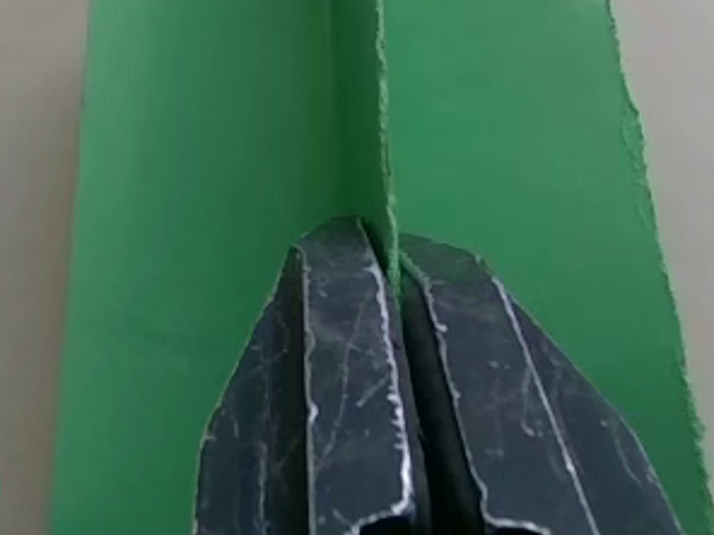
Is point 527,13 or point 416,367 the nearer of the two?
point 416,367

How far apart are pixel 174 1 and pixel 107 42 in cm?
1.2

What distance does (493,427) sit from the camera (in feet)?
0.218

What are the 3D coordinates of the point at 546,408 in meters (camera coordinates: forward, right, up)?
(0.069, 0.013, -0.010)

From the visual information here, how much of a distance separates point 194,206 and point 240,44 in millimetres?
27

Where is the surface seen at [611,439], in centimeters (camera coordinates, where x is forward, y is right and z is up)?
(6.8, 1.7, -1.2)

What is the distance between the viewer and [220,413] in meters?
0.070

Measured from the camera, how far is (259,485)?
6.3 centimetres

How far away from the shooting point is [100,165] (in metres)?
0.130

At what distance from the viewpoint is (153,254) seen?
0.402 feet

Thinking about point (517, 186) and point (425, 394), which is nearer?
point (425, 394)

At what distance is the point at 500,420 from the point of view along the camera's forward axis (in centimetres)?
6.7

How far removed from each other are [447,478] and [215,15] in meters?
0.092

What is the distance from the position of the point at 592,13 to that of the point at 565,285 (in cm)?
4.8

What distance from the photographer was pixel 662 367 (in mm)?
124

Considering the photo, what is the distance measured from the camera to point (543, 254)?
129 mm

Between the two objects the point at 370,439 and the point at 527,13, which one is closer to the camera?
the point at 370,439

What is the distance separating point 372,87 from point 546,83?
5.0cm

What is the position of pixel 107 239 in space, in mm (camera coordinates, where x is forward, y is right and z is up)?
(126, -33, 4)

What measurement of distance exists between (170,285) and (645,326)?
0.202 ft

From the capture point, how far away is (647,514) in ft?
0.210
